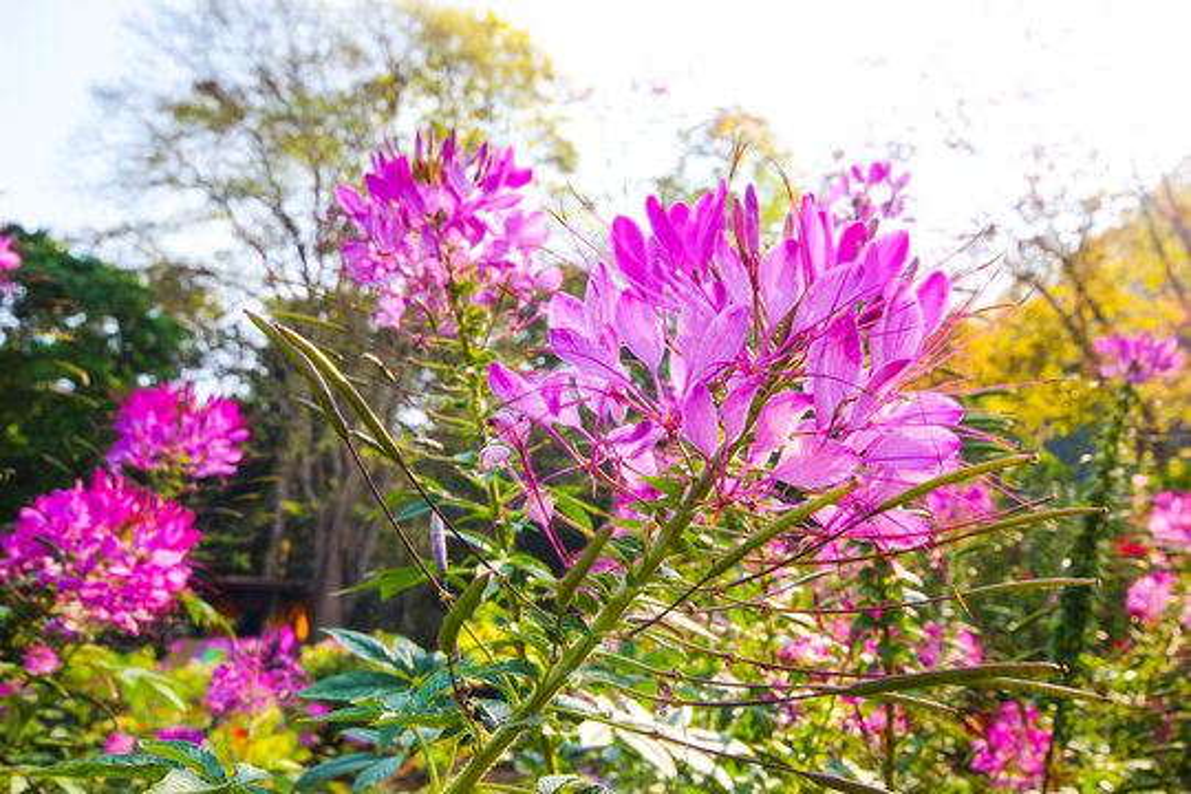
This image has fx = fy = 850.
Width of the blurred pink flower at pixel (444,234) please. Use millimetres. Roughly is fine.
132 millimetres
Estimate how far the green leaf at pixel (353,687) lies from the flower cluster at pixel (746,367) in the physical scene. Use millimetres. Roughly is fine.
254 millimetres
